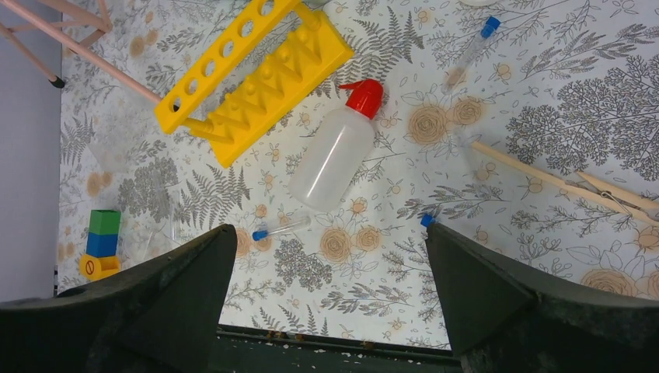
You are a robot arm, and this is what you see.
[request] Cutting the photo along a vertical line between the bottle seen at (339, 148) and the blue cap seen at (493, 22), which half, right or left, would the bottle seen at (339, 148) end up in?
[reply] left
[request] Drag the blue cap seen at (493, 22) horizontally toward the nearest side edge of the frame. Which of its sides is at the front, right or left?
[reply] right
